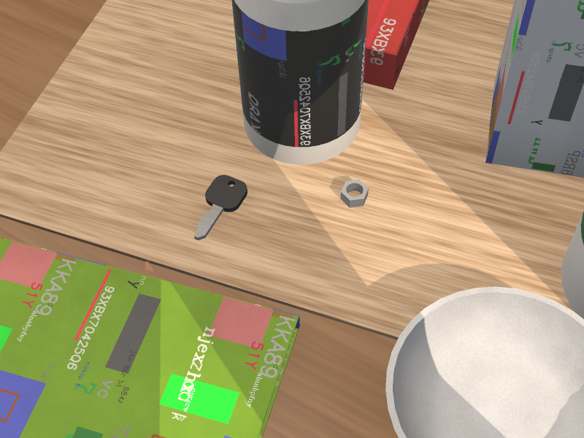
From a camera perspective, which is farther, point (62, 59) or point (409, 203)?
point (62, 59)

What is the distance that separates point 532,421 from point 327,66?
189 mm

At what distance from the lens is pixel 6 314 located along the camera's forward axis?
0.42 metres

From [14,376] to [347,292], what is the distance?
161 millimetres

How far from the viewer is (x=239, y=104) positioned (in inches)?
20.12

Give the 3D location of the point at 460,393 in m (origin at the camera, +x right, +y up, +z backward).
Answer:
(0.077, -0.079, -0.403)

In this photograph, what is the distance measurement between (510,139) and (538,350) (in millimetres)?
115

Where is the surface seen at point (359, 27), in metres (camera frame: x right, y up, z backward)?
(0.032, 0.091, -0.424)

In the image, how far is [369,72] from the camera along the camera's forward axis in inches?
20.06

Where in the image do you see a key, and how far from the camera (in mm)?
[220,201], 467 mm

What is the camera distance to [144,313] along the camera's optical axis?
1.389 ft

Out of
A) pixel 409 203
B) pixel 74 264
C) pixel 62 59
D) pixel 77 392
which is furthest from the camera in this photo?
pixel 62 59

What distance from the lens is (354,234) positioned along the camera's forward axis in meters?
0.46

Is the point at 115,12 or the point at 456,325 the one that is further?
the point at 115,12

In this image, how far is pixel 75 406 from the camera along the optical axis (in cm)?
39.7

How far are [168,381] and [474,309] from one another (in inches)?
5.69

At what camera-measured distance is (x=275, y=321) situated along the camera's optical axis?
0.42m

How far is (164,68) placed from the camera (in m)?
0.53
